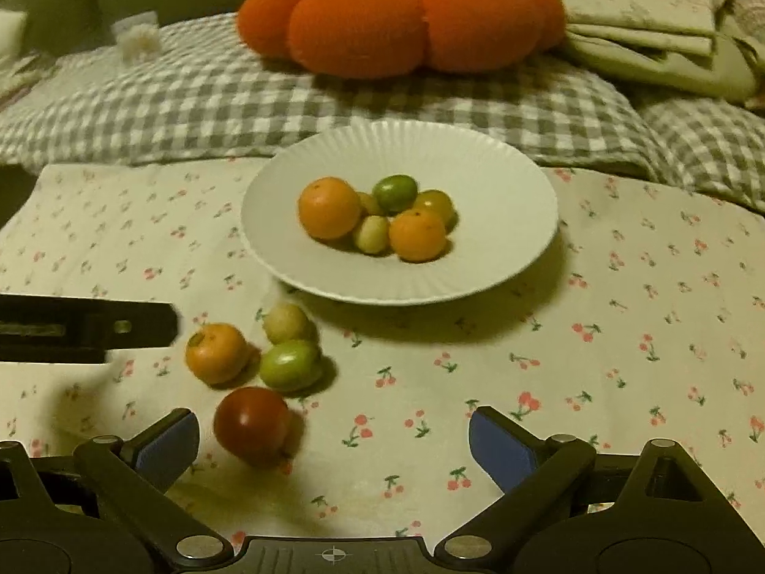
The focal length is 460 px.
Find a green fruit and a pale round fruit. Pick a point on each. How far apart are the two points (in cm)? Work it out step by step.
Green fruit: pixel (394, 193), depth ~ 31.3 cm
Pale round fruit: pixel (370, 237), depth ~ 28.7 cm
Gap across the image ~ 4.0 cm
Depth gap = 31.3 - 28.7 = 2.6 cm
Straight-line distance = sqrt(gap across the image**2 + depth gap**2) = sqrt(4.0**2 + 2.6**2) = 4.8 cm
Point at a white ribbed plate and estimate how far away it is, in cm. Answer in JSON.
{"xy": [506, 201], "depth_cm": 29.3}
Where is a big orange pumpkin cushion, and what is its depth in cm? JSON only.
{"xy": [468, 13], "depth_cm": 31.7}
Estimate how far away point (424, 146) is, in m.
0.35
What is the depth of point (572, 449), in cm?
8.2
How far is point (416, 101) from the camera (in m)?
0.38
